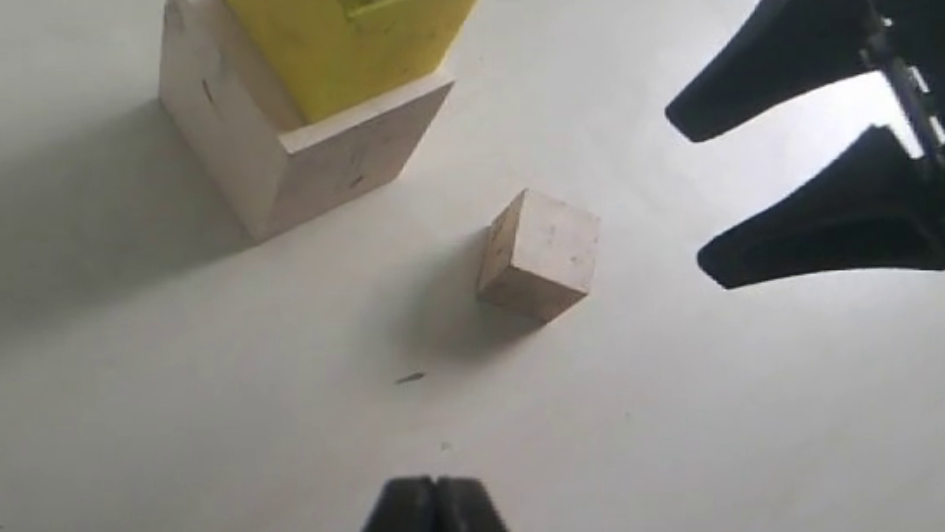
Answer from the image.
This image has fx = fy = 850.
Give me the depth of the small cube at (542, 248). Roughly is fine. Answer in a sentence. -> It's 14 in away.
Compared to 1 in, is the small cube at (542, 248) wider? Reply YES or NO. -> YES
